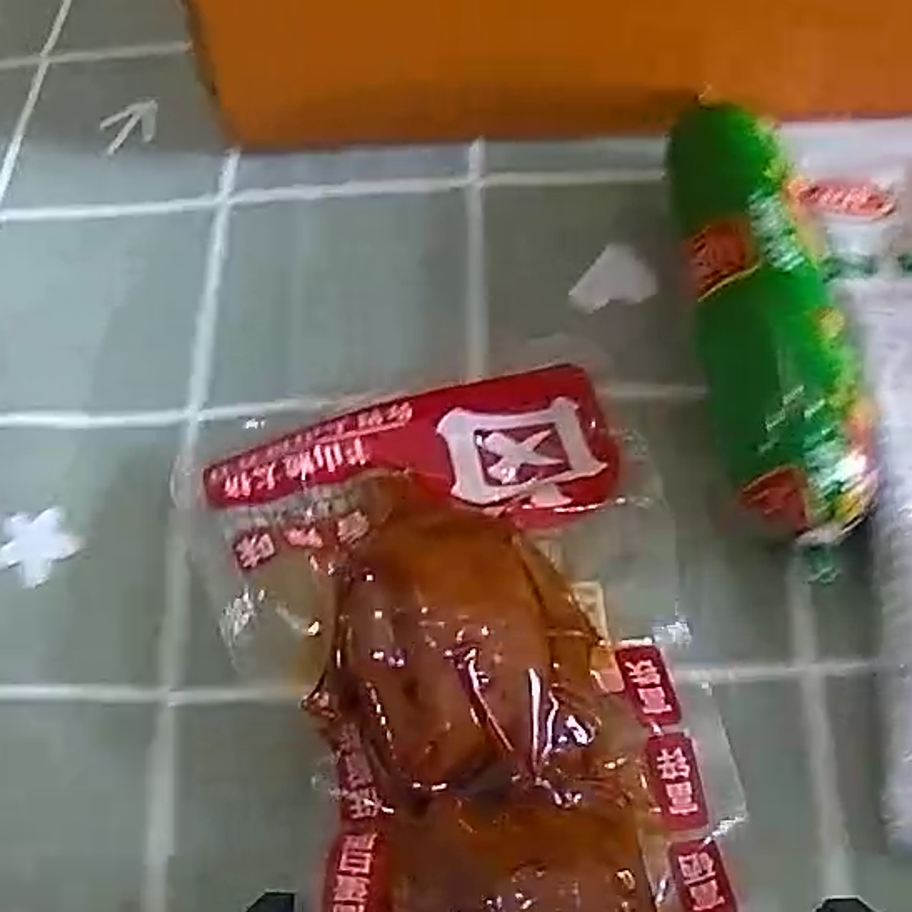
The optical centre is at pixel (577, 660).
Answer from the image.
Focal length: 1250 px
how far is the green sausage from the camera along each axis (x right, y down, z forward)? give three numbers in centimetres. (3.0, -4.4, 18.2)
